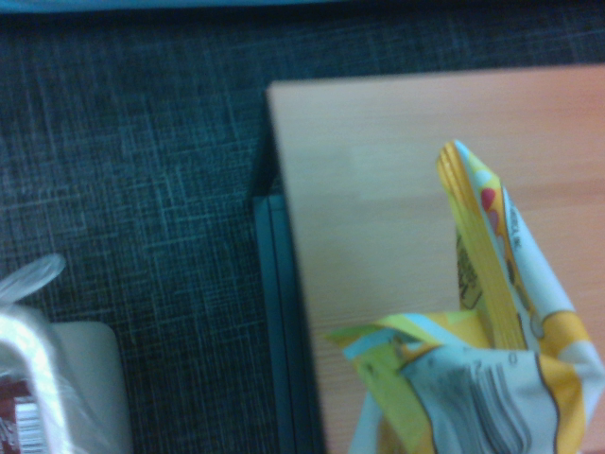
- Camera-to-surface at (575,75) range?
- 331 mm.
- What's the distance to the surface at (302,141) from the camera position?
- 306 mm.
- What depth would a depth sensor at the camera report for the surface at (329,134)?
- 309 mm.
- How far are the surface at (575,75) and the surface at (555,94) from each other?
- 18 mm.
- What's the depth of the surface at (536,99) in this frame?
- 326 mm.
- need distance the surface at (329,134) to the surface at (351,94)
- 27 mm.
- how far away is the surface at (371,124) from the surface at (302,141)
- 40 mm.
- What's the camera depth reading for the surface at (351,94)?
- 314 mm.
